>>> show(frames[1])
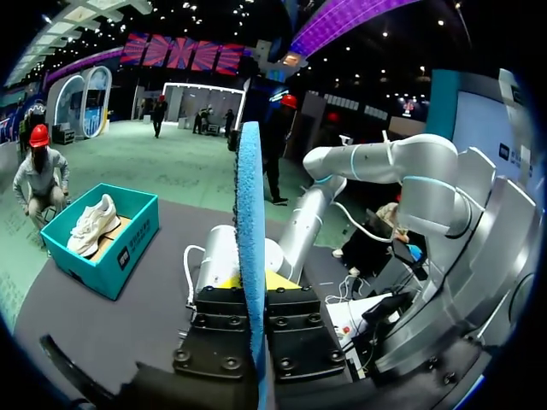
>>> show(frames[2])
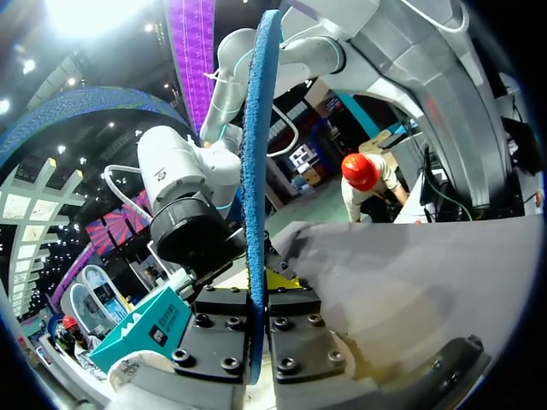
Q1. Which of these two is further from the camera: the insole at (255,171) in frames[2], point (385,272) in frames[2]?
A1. Point (385,272) in frames[2].

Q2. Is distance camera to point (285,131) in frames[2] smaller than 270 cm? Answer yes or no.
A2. No.

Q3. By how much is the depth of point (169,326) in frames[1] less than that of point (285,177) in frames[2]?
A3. 585 cm.

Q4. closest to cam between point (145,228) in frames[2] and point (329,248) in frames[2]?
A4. Point (329,248) in frames[2].

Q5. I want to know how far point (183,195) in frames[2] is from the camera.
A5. 21 cm.

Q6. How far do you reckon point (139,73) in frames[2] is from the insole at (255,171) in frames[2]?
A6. 512 cm.

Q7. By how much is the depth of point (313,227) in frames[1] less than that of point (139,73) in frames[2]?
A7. 219 cm.

